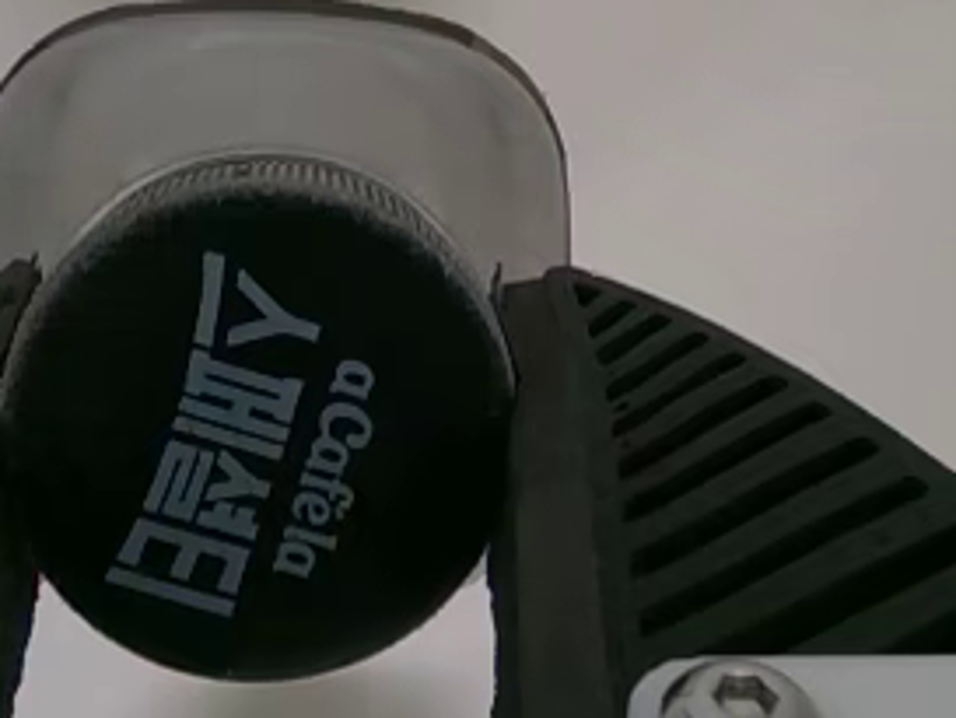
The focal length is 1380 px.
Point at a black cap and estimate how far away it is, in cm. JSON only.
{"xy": [253, 387], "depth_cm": 10.1}
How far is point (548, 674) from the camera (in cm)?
7.5
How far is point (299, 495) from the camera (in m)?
0.102
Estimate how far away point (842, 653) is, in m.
0.076
